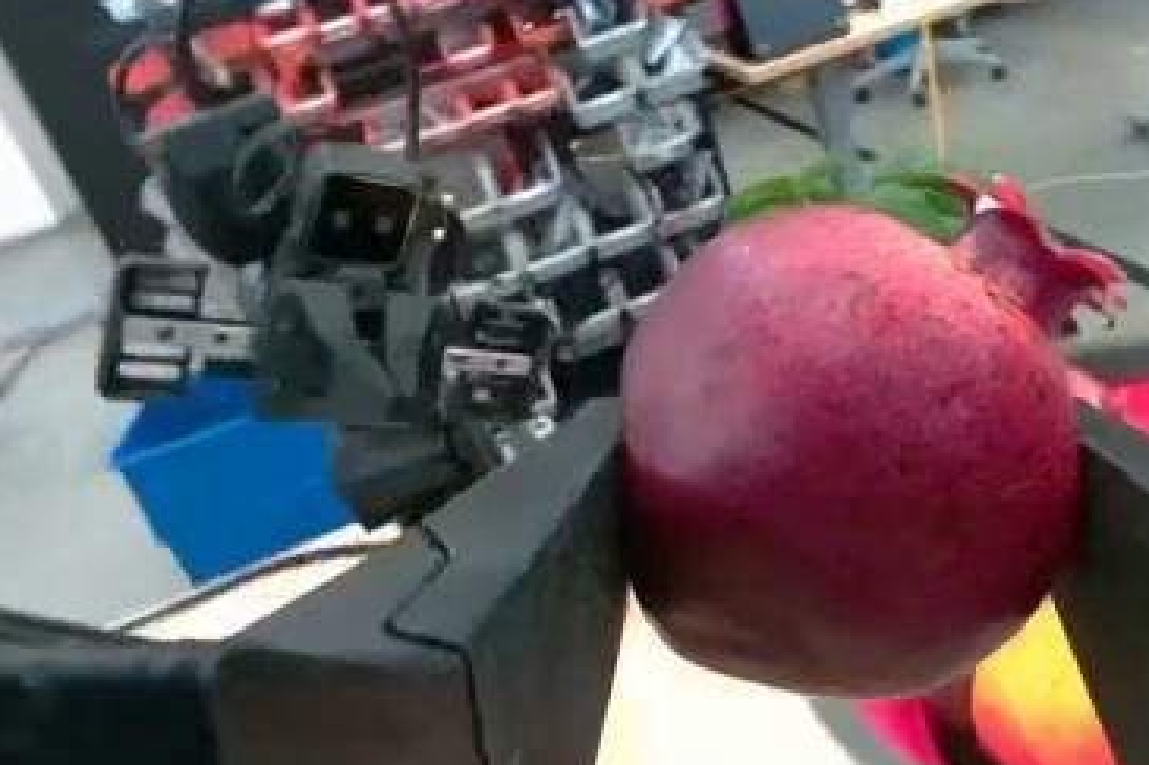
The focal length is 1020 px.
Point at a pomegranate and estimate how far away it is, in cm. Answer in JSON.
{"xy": [845, 388], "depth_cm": 8.5}
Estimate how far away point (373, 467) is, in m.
0.586
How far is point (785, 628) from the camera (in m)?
0.087
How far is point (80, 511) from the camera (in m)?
2.829
